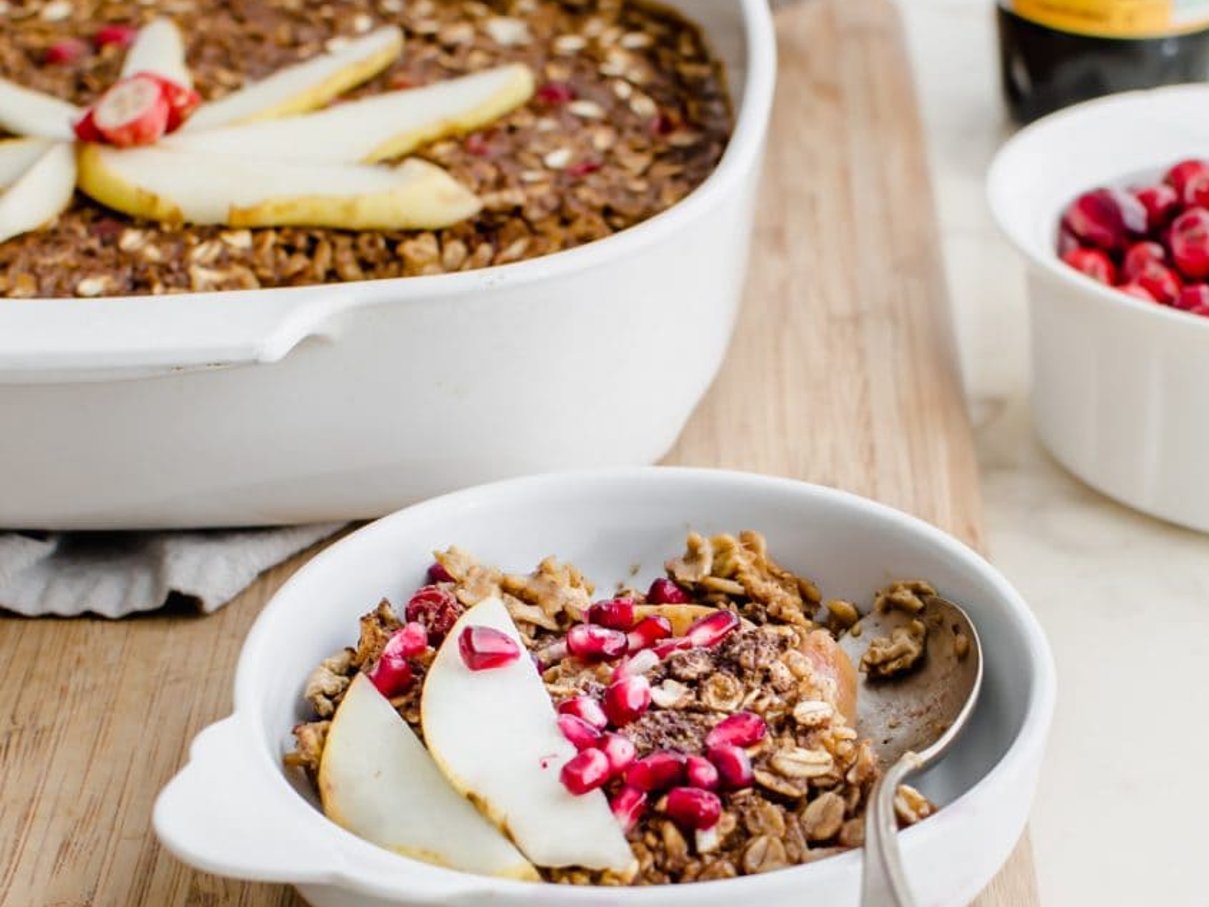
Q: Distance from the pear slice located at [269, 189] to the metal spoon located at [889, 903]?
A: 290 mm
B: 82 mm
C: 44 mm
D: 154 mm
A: A
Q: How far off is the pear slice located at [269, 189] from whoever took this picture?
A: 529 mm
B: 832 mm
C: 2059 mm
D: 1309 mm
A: B
